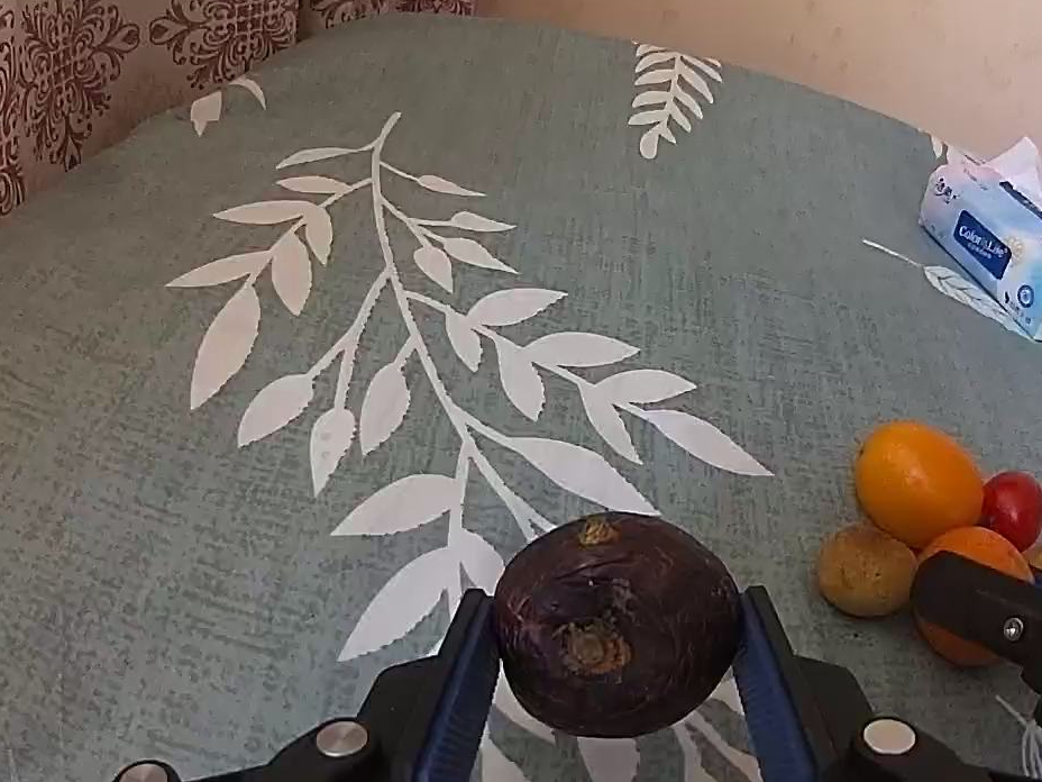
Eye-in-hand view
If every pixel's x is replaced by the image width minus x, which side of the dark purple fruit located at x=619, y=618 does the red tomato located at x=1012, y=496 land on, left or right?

Left.

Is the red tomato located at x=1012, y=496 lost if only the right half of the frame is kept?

No.

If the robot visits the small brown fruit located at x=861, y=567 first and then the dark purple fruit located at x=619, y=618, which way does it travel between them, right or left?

Left.

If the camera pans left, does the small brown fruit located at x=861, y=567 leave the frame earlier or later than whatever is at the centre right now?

Earlier.

